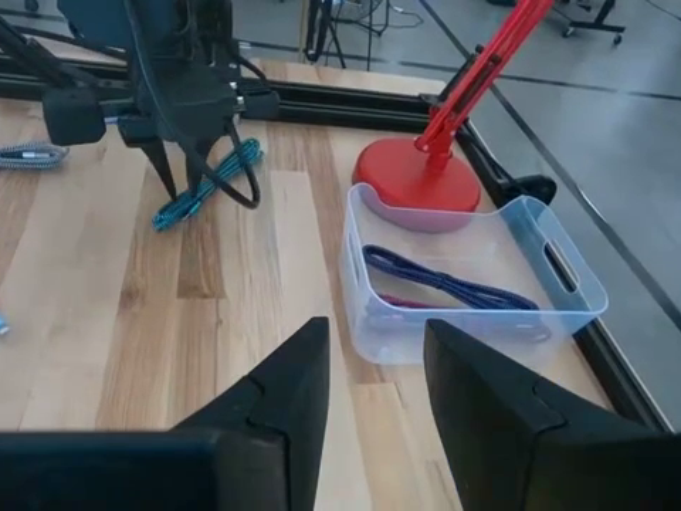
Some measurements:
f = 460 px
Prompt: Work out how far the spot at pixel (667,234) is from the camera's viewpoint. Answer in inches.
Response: Roughly 88.1 inches from the viewpoint.

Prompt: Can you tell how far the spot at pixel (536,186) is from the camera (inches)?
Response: I'd say 21.5 inches.

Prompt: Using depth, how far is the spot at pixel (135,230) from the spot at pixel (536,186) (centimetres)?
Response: roughly 44.1 centimetres

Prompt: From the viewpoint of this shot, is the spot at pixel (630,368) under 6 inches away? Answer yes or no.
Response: no

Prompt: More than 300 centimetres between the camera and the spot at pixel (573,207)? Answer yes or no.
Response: no

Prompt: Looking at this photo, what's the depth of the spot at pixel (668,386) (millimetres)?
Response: Close to 1578 millimetres.

